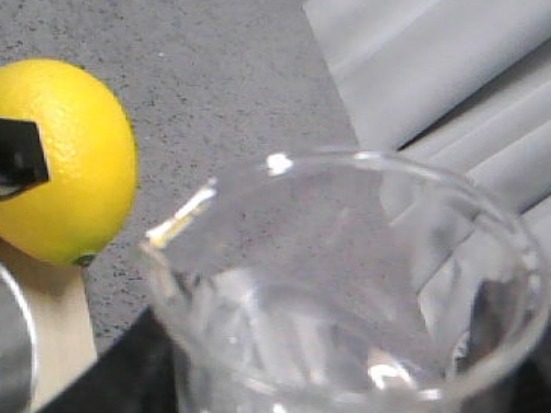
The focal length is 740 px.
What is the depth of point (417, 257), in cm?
11.7
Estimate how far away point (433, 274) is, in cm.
11.8
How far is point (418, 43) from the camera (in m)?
0.651
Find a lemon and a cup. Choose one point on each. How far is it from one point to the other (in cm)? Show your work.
Lemon: at (65, 218), depth ≈ 27.9 cm
Cup: at (351, 300), depth ≈ 12.4 cm
Difference in the image plane ≈ 10.6 cm
Depth difference = 27.9 - 12.4 = 15.5 cm
Total distance = √(difference in the image plane² + depth difference²) = √(10.6² + 15.5²) = 18.8 cm
